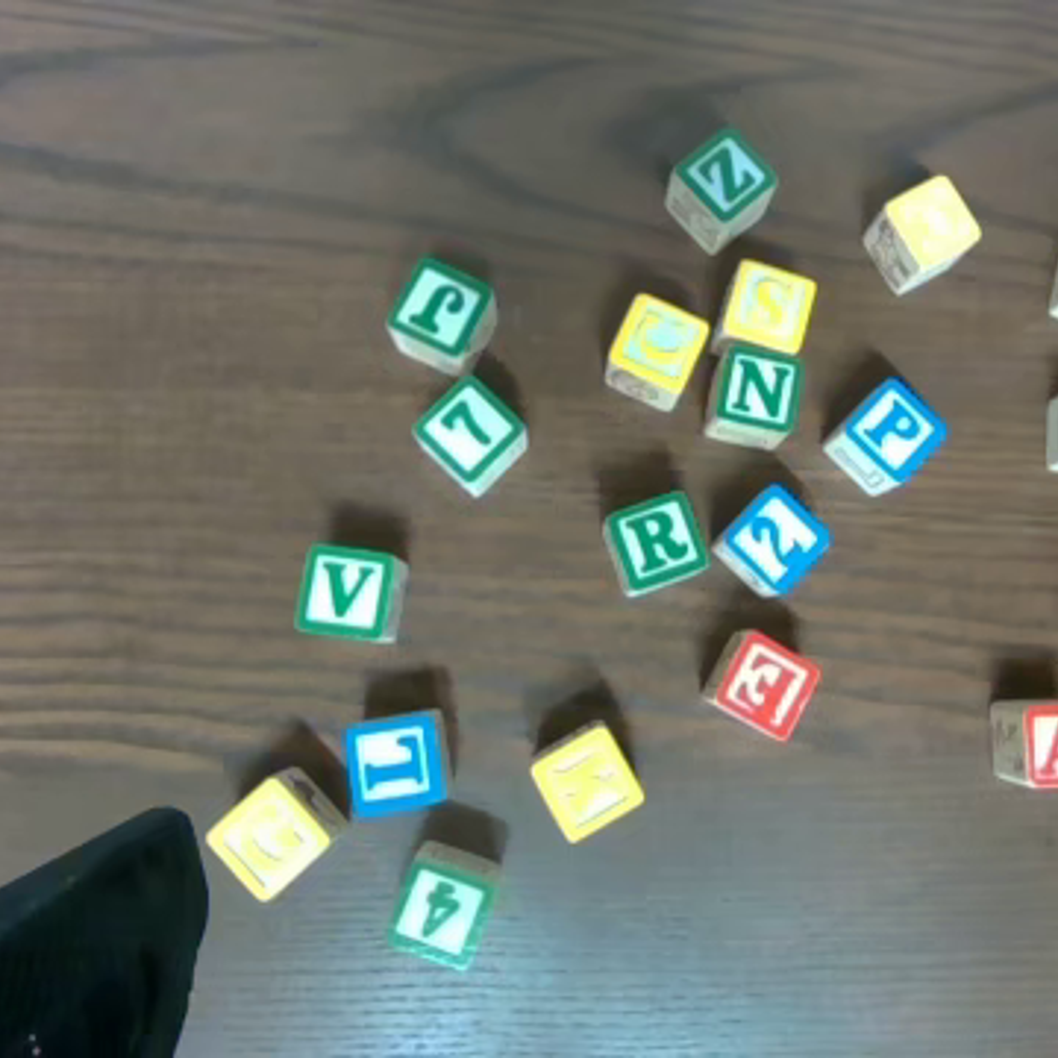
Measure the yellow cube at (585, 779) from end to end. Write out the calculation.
True size ≈ 3.2 cm
Endpoints: (564, 740), (609, 823)
Size in the image = sqrt((609 - 564)^2 + (823 - 740)^2) = 94 px
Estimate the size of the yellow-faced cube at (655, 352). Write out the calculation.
True size ≈ 3.5 cm
Endpoints: (634, 395), (676, 311)
Size in the image = sqrt((676 - 634)^2 + (395 - 311)^2) = 94 px
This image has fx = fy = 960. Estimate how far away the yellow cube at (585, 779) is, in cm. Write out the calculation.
Distance from the camera = focal length * true size / size in the image = 960 * 3.2 / 94 = 32.7 cm
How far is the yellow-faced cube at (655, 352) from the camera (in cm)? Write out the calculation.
Distance from the camera = focal length * true size / size in the image = 960 * 3.5 / 94 = 35.7 cm
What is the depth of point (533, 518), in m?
0.370
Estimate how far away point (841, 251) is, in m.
0.397
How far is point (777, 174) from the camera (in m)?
0.398
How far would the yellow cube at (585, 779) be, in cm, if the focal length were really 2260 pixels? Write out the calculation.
Distance from the camera = focal length * true size / size in the image = 2260 * 3.2 / 94 = 76.9 cm
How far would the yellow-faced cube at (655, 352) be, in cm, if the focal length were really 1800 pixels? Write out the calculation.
Distance from the camera = focal length * true size / size in the image = 1800 * 3.5 / 94 = 67.0 cm
